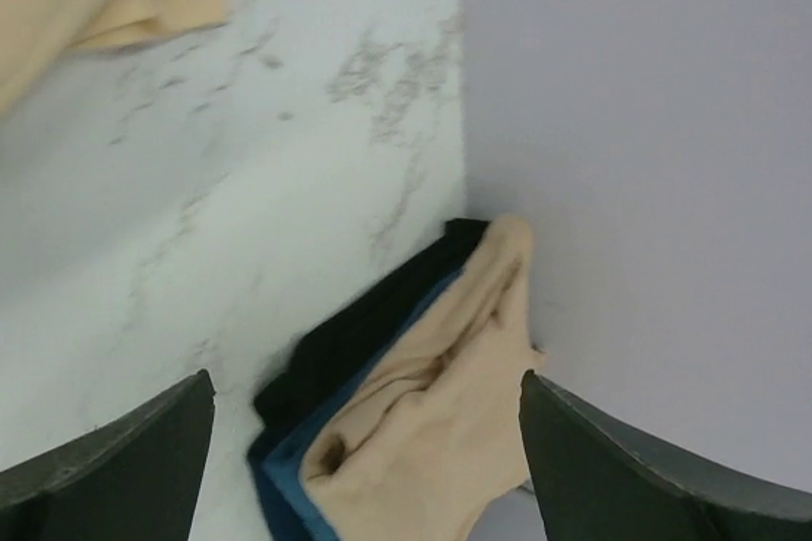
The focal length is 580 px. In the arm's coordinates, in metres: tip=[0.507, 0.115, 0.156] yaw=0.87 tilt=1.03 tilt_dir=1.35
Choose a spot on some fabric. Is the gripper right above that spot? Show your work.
Fabric: at (411, 460)
Spot straight below the gripper: (71, 280)
Error right in the picture ≈ 0.138 m
Error up in the picture ≈ -0.151 m
Picture right, in the arm's axes = (cos(yaw), sin(yaw)) = (cos(0.87), sin(0.87)) = (0.645, 0.764)
Picture up, in the arm's axes = (-sin(yaw), cos(yaw)) = (-0.764, 0.645)
Move = error right × picture right + error up × picture up = 0.138 × (0.645, 0.764) + (-0.151) × (-0.764, 0.645) = (0.204, 0.008) m
New position = tip + move = (0.507, 0.115) + (0.204, 0.008) = (0.711, 0.123) m
Distance to move = √(0.204² + 0.008²) = 0.204 m
Lined up (within 0.02 m)? 0.204 ≥ 0.02, so no
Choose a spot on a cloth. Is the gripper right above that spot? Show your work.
Cloth: at (283, 463)
Spot straight below the gripper: (71, 280)
Error right in the picture ≈ 0.073 m
Error up in the picture ≈ -0.127 m
Picture right, in the arm's axes = (cos(yaw), sin(yaw)) = (cos(0.87), sin(0.87)) = (0.645, 0.764)
Picture up, in the arm's axes = (-sin(yaw), cos(yaw)) = (-0.764, 0.645)
Move = error right × picture right + error up × picture up = 0.073 × (0.645, 0.764) + (-0.127) × (-0.764, 0.645) = (0.144, -0.026) m
New position = tip + move = (0.507, 0.115) + (0.144, -0.026) = (0.651, 0.089) m
Distance to move = √(0.144² + (-0.026)²) = 0.146 m
Lined up (within 0.02 m)? 0.146 ≥ 0.02, so no
